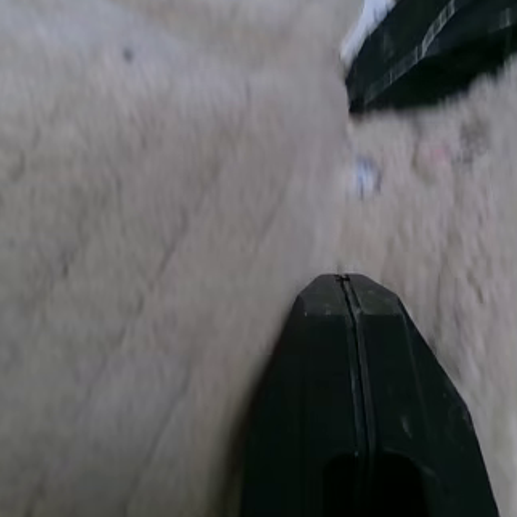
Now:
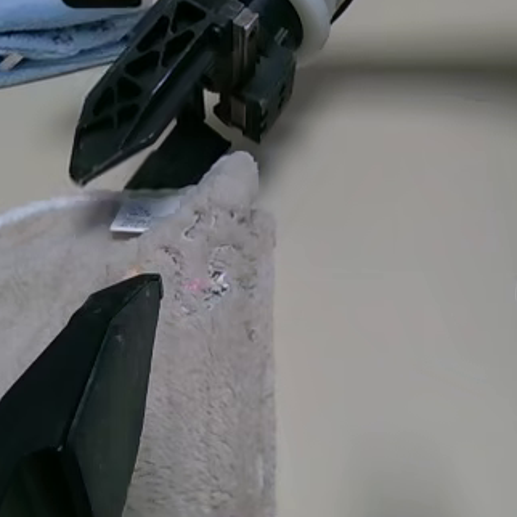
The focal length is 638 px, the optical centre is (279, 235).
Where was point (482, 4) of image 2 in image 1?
out of view
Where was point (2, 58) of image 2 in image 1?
out of view
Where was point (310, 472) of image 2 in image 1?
out of view
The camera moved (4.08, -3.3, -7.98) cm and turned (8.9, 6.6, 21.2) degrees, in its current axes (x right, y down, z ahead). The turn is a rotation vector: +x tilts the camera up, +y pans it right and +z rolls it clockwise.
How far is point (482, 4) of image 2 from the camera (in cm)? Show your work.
Match in image 1: out of view, so can't triangulate
Depth by eye ≈ 46.2 cm
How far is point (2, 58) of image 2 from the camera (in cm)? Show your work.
Match in image 1: out of view, so can't triangulate
Depth by eye ≈ 43.6 cm
